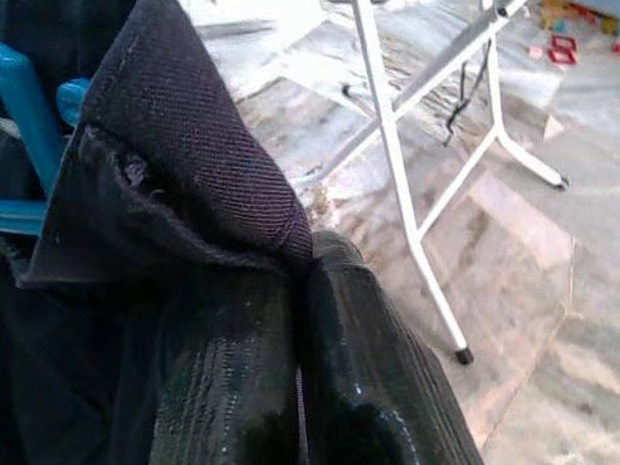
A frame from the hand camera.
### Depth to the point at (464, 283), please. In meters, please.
1.08 meters

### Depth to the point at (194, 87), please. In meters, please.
0.06 meters

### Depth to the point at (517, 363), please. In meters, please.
0.98 meters

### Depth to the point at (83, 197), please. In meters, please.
0.07 meters

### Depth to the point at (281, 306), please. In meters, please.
0.07 meters

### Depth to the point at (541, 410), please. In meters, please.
0.93 meters

